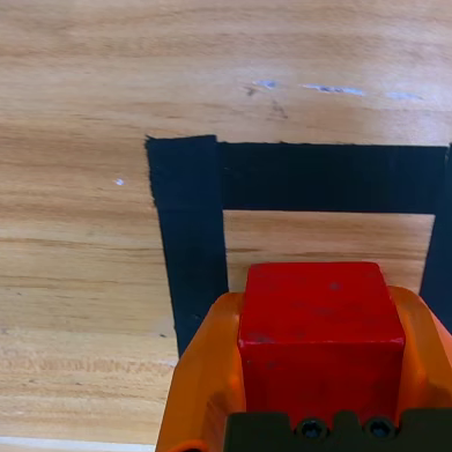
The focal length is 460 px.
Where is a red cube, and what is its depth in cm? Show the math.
Location: (319, 336)
Opposite edges: (238, 344), (404, 344)
Size in the image = 404 − 238 = 166 px
Real size ≈ 3.9 cm
Distance from the camera = focal length × real size ÷ size in the image = 460 × 3.9 ÷ 166 = 10.8 cm
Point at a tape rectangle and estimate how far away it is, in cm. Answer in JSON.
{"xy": [189, 232], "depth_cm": 14.0}
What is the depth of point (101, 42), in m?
0.11
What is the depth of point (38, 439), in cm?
19.6
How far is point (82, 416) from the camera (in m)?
0.19
